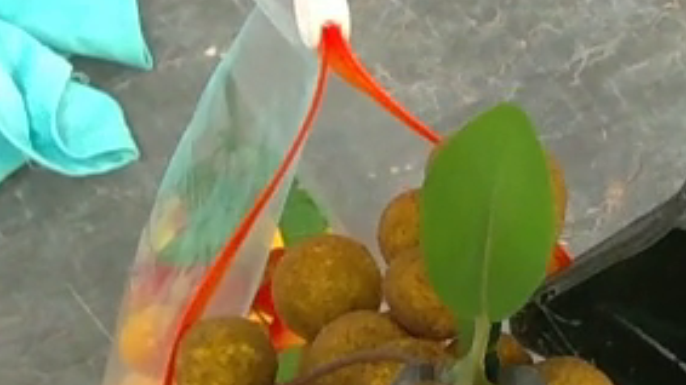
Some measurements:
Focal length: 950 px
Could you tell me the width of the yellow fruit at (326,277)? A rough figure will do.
It's about 2 centimeters across.
